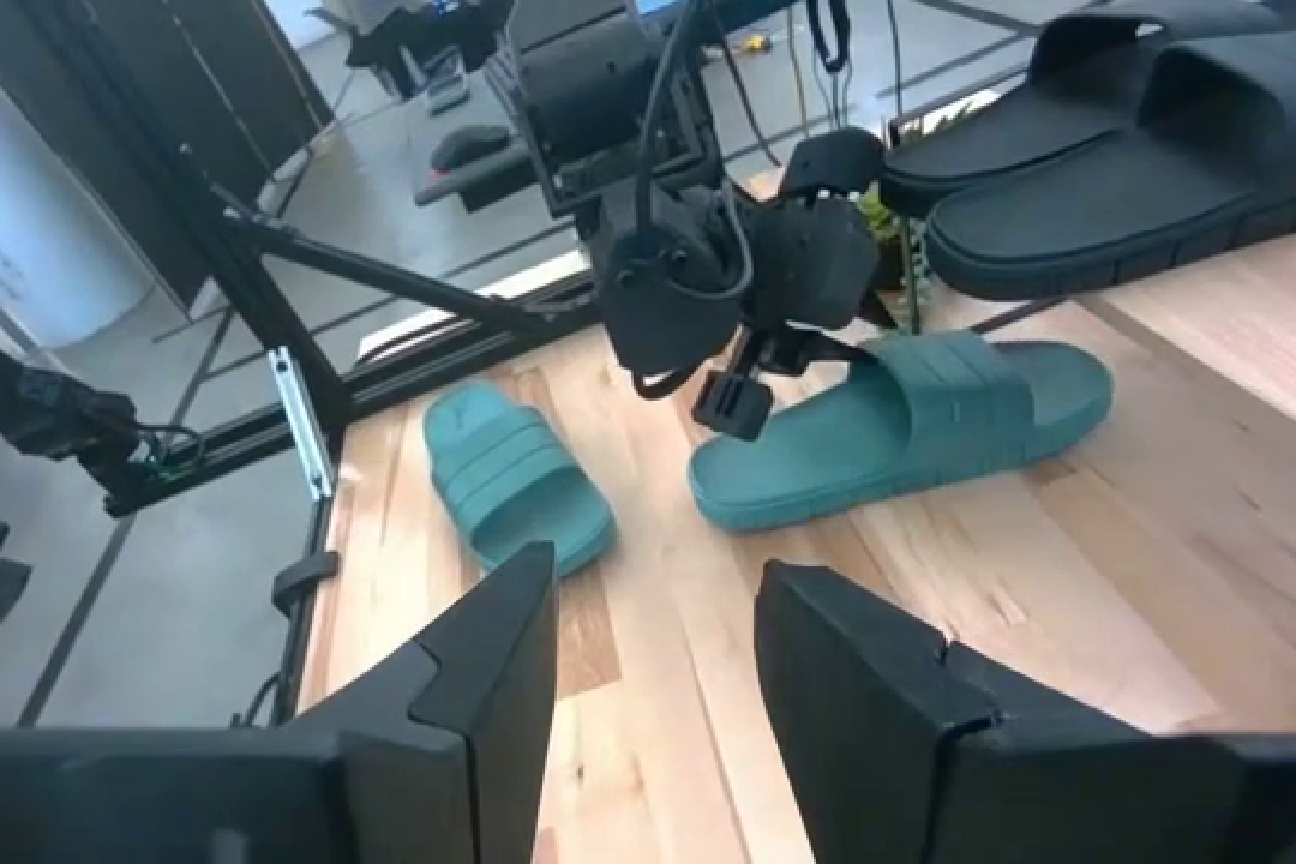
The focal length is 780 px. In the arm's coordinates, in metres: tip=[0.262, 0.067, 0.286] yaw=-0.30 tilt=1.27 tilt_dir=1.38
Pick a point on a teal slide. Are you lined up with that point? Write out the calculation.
Teal slide: at (903, 428)
Where the gripper would land, going straight down: below the image
Gap right in the image ≈ 0.106 m
Gap up in the image ≈ 0.302 m
Image right, in the arm's axes = (cos(yaw), sin(yaw)) = (cos(-0.30), sin(-0.30)) = (0.955, -0.296)
Image up, in the arm's axes = (-sin(yaw), cos(yaw)) = (0.296, 0.955)
Move = gap right · image right + gap up · image up = 0.106 · (0.955, -0.296) + 0.302 · (0.296, 0.955) = (0.191, 0.257) m
Goal = tip + move = (0.262, 0.067) + (0.191, 0.257) = (0.453, 0.324) m
Length of the move = √(0.191² + 0.257²) = 0.320 m
Lined up (within 0.02 m)? 0.320 ≥ 0.02, so no
